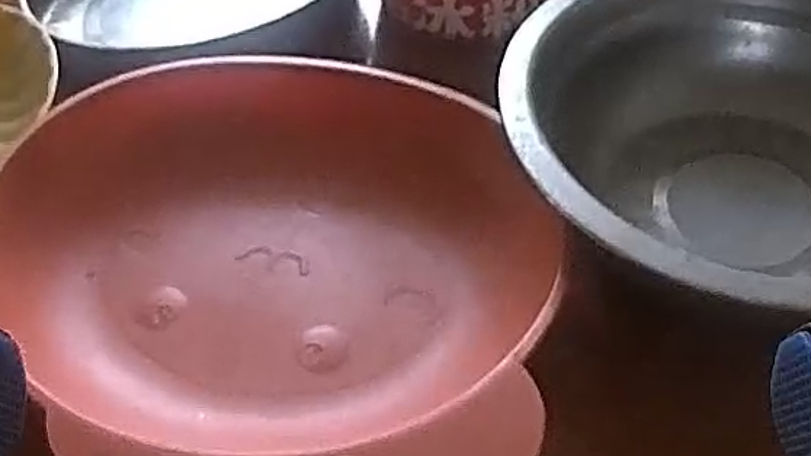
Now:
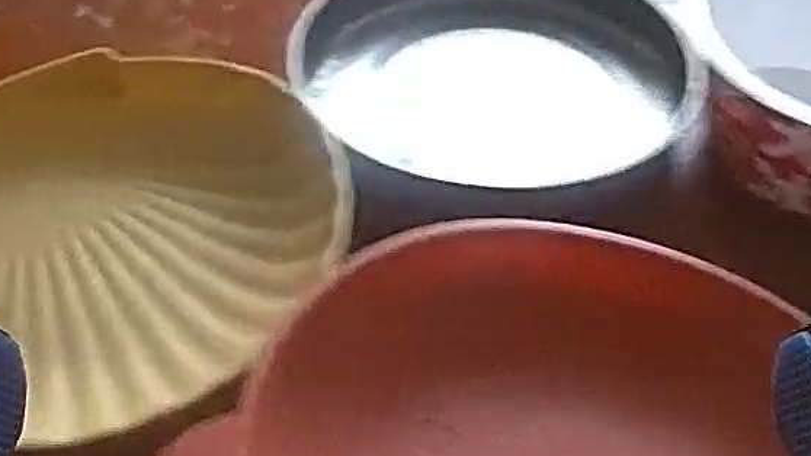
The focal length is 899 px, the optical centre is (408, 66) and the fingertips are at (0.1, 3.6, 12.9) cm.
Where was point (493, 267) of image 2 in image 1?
[174, 100]
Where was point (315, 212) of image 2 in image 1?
[40, 95]
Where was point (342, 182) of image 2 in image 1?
[53, 63]
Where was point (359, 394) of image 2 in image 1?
[70, 214]
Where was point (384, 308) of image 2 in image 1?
[83, 144]
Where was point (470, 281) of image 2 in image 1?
[156, 112]
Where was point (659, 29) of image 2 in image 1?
out of view
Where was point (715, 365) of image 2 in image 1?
[377, 145]
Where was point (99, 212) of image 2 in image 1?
out of view
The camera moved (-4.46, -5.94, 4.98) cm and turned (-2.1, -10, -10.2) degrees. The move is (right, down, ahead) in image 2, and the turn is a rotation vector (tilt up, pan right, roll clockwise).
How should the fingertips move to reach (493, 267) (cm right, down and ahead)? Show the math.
Match in image 1: (174, 100)
Lens distortion: small
Without the rotation = (174, 100) rotated by (2.1, 10, 10.2) degrees = (336, 40)
Shift in y = 40 - 267 = -227 px
Pixels from centre = 40 - 66 = -26 px
Depth = (focal length · move down - pixels from centre · move ahead) / shift = (899 · (-5.94) - (-26) · 4.98) / (-227) = (-5340.06 - (-129.48)) / (-227) = -5210.58 / (-227) = 23.0 cm
Right of the camera ≈ 2.2 cm
Down from the camera ≈ 5.3 cm
From the fingertips = (right, down, depth) - fingertips = (2.2, 5.3, 23.0) - (0.1, 3.6, 12.9) = (2.1, 1.7, 10.1) cm
Would the fingertips close on that exact spot? no
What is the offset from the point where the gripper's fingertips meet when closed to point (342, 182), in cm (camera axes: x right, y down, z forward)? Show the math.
Match in image 1: (53, 63)
Lens distortion: significant, but it mostly cancels in the depth
Without the rotation = (53, 63) rotated by (2.1, 10, 10.2) degrees = (232, -15)
Shift in y = -15 - 182 = -197 px
Pixels from centre = -15 - 66 = -81 px
Depth = (focal length · move down - pixels from centre · move ahead) / shift = (899 · (-5.94) - (-81) · 4.98) / (-197) = (-5340.06 - (-403.38)) / (-197) = -4936.68 / (-197) = 25.1 cm
Right of the camera = (x - centre x) · depth / focal length = (342 - 408) · 25.1 / 899 = -1.8 cm
Down from the camera = (y - centre y) · depth / focal length = (182 - 66) · 25.1 / 899 = 3.2 cm
From the fingertips = (right, down, depth) - fingertips = (-1.8, 3.2, 25.1) - (0.1, 3.6, 12.9) = (-1.9, -0.4, 12.2) cm
Would the fingertips close on that exact spot? no
